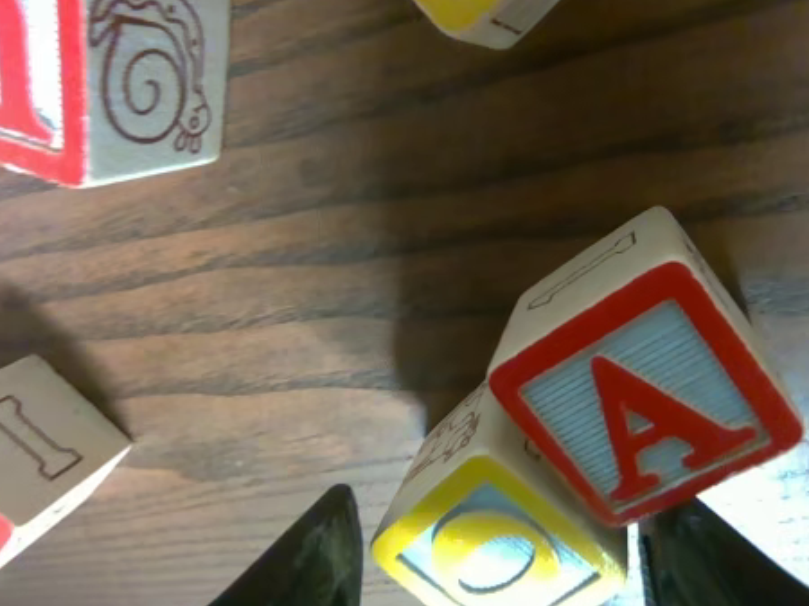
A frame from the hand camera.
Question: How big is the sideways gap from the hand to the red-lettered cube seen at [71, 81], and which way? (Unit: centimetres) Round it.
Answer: 5 cm to the left.

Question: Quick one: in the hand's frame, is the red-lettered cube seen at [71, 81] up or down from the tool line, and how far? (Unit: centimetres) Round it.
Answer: 7 cm up.

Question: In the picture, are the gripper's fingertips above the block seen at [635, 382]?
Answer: No.

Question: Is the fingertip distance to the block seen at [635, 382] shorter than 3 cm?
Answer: No.

